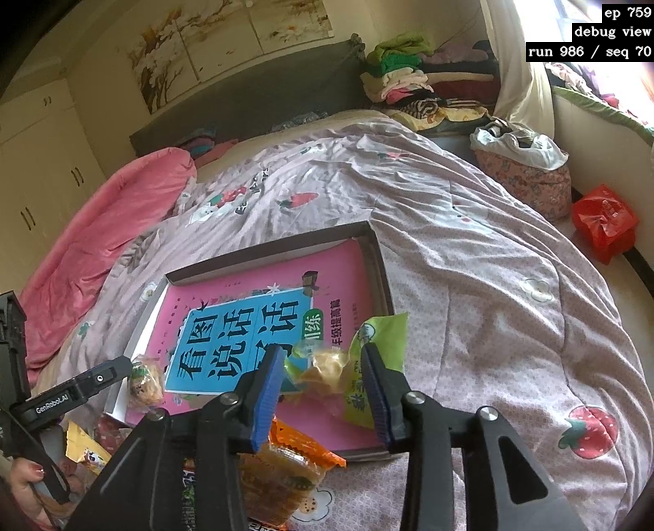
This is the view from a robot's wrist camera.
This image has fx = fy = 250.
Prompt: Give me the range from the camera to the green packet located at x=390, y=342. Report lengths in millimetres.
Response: 151 mm

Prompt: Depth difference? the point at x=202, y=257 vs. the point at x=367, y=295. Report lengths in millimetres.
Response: 162 mm

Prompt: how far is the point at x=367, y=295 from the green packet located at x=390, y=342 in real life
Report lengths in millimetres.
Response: 80 mm

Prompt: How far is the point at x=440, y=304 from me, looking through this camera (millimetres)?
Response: 200 mm

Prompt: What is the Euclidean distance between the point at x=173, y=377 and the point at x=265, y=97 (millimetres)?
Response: 2029 mm

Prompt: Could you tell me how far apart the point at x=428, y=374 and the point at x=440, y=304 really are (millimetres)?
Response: 62 mm

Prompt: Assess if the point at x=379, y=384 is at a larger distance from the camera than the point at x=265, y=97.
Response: No

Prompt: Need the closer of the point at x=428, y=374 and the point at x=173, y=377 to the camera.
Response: The point at x=428, y=374

